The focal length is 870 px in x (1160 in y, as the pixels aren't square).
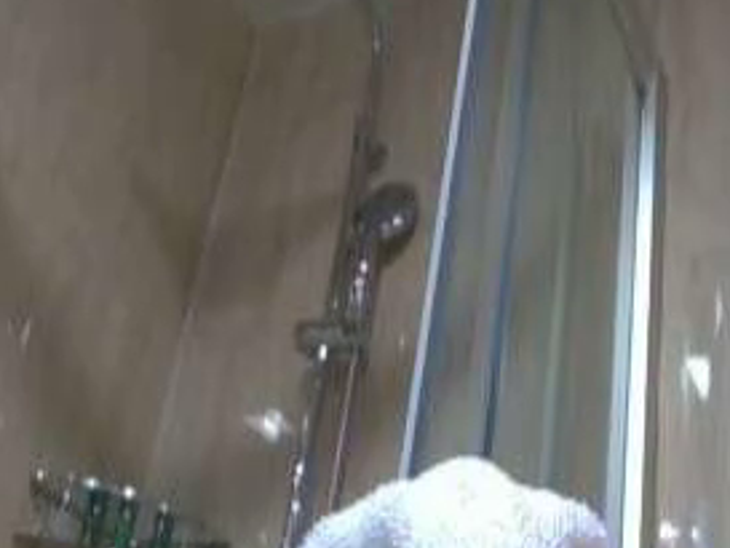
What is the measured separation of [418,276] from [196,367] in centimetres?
46.0

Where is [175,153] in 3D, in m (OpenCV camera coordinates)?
(-0.361, -0.172, 1.708)

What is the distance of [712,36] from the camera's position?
1306 millimetres

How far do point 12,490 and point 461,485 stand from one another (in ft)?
4.108

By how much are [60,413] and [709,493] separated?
0.990 meters

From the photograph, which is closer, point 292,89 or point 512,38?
point 512,38

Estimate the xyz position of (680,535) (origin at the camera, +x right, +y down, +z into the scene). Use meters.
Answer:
(0.381, 0.237, 1.009)

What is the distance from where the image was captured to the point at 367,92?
1.662m

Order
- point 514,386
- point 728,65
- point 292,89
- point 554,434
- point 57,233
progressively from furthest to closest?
point 292,89, point 57,233, point 728,65, point 554,434, point 514,386

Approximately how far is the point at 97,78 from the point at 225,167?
0.312m

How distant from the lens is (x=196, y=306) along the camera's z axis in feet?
5.481

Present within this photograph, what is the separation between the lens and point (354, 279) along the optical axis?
4.789 ft

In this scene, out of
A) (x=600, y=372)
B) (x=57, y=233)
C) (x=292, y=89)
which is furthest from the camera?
(x=292, y=89)

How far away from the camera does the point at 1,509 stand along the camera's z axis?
1305mm

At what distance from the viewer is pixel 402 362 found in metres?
1.350

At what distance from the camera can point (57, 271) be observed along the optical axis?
144.4 centimetres

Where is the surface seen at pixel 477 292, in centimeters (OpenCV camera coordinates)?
(10.5, 1.3, 79.9)

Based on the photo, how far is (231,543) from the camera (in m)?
1.387

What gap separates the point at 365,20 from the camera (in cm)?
172.3

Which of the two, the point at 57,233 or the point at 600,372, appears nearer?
the point at 600,372

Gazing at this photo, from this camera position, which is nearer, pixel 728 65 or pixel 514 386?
pixel 514 386

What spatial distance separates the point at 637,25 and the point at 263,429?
2.504 ft

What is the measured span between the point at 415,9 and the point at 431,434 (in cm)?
110.6
